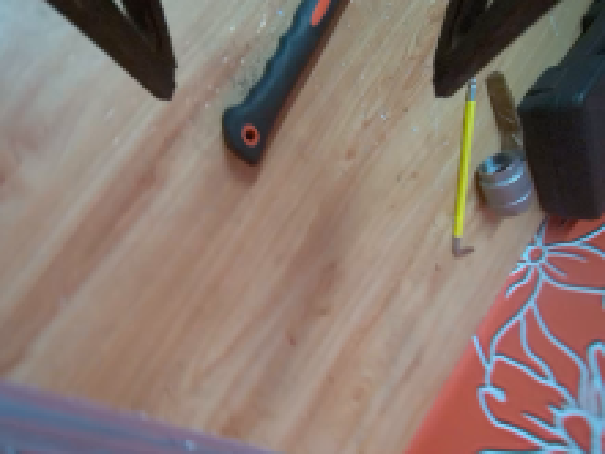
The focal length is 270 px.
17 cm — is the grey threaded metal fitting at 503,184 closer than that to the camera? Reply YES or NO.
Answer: NO
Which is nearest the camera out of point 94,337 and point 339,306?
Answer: The closer one is point 94,337.
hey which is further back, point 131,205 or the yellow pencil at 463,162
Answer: The farther one is the yellow pencil at 463,162.
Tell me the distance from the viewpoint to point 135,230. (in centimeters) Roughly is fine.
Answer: The depth is 18 cm.
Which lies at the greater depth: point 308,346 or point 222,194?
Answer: Point 308,346 is farther.
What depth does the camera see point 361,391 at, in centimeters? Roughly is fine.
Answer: Somewhere near 31 cm.
